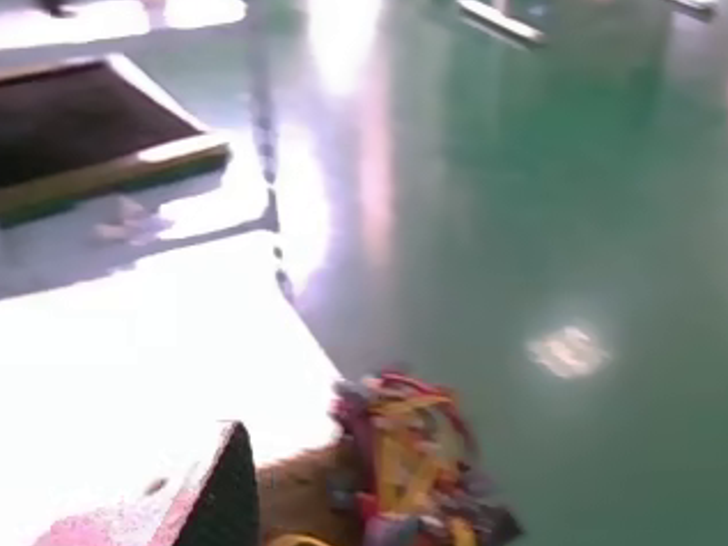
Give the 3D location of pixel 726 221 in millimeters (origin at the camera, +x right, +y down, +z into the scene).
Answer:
(908, -133, 2433)

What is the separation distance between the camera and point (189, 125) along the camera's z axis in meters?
1.85

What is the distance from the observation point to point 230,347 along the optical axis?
41.54 inches

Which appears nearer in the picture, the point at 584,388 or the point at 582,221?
the point at 584,388

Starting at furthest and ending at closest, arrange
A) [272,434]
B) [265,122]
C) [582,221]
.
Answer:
[582,221] > [265,122] > [272,434]

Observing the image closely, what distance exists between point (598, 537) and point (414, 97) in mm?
1798

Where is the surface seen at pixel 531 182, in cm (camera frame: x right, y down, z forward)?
(44.2, -23.4, 261.5)

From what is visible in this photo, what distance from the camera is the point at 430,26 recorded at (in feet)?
11.90

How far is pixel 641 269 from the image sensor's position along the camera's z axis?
226.0 cm

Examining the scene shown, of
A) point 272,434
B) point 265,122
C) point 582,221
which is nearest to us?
point 272,434

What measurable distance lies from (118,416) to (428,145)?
1948 mm

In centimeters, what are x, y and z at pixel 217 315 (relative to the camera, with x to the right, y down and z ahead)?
(-15.2, 4.8, 111.0)

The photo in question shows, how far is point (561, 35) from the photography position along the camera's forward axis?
354.8 cm

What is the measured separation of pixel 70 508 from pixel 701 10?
11.512 ft

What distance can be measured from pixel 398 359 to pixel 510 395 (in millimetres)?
245

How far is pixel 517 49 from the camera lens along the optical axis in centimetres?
342.8

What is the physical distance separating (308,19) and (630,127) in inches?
51.30

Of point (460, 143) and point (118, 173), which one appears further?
point (460, 143)

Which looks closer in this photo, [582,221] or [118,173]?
[118,173]

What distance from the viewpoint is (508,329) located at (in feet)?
6.80

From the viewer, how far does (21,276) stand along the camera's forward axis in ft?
5.27

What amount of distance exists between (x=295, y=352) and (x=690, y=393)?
3.573ft

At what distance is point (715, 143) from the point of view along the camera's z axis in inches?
110.44
